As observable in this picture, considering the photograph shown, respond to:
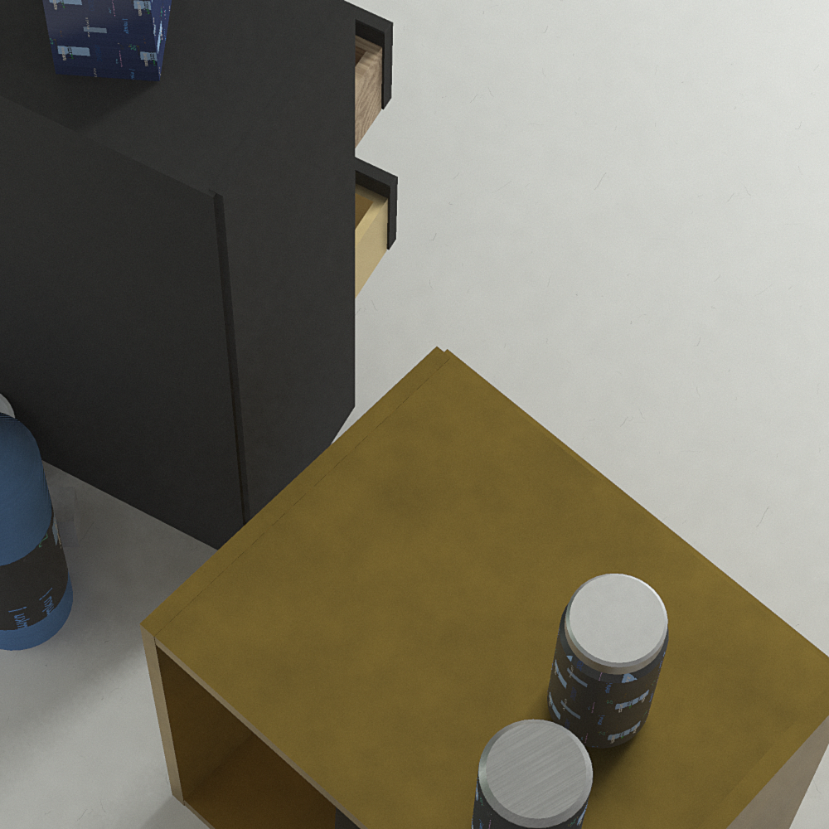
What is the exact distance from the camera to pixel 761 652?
5.280ft

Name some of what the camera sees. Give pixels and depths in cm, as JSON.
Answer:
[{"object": "can", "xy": [532, 778], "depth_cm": 143.7}]

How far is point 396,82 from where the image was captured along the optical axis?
87.08 inches

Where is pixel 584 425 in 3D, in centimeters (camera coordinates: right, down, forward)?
(13.9, 0.9, 205.2)

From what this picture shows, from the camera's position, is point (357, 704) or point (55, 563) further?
point (55, 563)

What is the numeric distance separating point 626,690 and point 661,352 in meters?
0.64

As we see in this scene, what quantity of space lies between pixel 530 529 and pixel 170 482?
1.266 ft

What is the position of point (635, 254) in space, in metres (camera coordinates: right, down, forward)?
(0.188, -0.136, 2.132)

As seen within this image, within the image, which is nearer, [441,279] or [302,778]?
[302,778]

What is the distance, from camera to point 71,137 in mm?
1548

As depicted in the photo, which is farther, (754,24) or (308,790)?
(754,24)

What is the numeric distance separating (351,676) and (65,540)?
1.498ft

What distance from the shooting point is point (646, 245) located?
213.6 centimetres

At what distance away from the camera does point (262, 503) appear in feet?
6.32

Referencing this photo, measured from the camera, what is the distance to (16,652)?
194.7 cm

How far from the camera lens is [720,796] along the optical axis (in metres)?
1.56

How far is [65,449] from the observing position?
1982 mm

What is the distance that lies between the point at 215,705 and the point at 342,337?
0.31m
